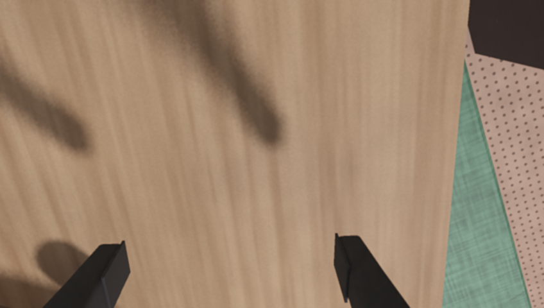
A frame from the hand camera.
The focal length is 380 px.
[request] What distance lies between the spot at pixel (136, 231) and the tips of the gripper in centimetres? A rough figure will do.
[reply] 6 cm
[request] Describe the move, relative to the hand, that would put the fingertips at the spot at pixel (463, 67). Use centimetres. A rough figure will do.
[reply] 8 cm right, 5 cm up, 4 cm forward
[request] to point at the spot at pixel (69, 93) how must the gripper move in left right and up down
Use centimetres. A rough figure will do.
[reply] 5 cm left, 4 cm up
